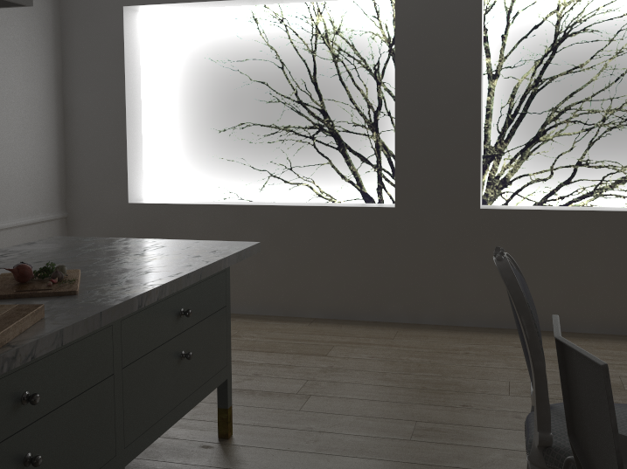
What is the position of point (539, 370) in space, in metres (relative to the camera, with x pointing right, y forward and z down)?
(0.53, 1.86, 0.32)

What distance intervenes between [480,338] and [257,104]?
6.92ft

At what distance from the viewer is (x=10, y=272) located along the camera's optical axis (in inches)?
87.8

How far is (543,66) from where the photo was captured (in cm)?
466

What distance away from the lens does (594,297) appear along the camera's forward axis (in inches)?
172

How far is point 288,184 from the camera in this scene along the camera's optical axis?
16.9 ft

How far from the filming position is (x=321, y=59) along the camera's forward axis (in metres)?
4.99

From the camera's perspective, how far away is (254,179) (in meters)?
5.21

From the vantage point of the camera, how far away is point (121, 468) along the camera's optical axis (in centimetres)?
211

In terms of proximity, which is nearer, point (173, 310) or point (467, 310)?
point (173, 310)

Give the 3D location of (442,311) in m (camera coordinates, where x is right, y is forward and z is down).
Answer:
(0.75, 4.60, 0.45)

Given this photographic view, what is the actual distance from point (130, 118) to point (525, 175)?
2537mm

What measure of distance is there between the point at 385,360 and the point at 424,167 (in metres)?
1.23

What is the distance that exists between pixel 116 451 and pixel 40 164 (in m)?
3.17

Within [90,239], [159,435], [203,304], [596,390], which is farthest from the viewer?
[90,239]

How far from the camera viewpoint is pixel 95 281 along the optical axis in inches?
84.7

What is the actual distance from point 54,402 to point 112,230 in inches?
133

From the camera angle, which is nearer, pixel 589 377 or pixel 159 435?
pixel 589 377

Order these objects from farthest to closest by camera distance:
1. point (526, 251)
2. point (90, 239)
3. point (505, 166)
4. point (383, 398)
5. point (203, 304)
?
1. point (505, 166)
2. point (526, 251)
3. point (383, 398)
4. point (90, 239)
5. point (203, 304)

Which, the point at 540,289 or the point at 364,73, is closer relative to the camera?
the point at 540,289

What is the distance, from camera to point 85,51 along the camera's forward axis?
195 inches

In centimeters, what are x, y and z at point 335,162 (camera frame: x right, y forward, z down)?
(14, 506, -47)

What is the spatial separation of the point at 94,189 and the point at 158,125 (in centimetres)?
64
